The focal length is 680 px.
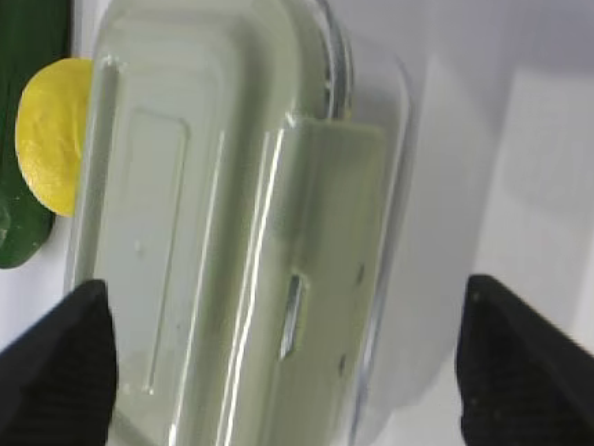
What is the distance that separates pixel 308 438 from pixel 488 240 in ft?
0.210

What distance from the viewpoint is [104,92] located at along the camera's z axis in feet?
0.628

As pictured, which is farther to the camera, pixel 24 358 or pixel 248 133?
pixel 248 133

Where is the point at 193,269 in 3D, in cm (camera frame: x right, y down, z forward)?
(-2.4, 1.1, 15.8)

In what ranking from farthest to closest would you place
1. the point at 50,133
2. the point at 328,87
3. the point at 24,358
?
the point at 50,133, the point at 328,87, the point at 24,358

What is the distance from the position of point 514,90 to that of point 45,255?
291mm

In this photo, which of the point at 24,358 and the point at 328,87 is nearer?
the point at 24,358

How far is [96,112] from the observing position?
0.194 metres

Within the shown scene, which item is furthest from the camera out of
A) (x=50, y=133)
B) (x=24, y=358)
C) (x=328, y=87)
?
(x=50, y=133)

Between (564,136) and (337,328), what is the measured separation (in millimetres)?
67

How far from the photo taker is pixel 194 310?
0.158 metres

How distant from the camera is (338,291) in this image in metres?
0.151

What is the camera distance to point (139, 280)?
0.179m

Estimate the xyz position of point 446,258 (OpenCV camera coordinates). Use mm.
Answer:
(39, 9, 179)

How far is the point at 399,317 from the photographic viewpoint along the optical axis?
7.53 inches

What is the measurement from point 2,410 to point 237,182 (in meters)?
0.076

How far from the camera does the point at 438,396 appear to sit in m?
0.182

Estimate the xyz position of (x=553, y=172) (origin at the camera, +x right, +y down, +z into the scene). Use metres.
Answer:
(0.059, -0.012, 0.157)

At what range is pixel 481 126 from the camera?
17.1cm

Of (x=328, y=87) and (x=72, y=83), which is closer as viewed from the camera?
(x=328, y=87)

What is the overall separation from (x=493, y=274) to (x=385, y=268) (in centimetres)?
3.5

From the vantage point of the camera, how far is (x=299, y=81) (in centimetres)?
13.7

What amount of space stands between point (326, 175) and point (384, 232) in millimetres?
48
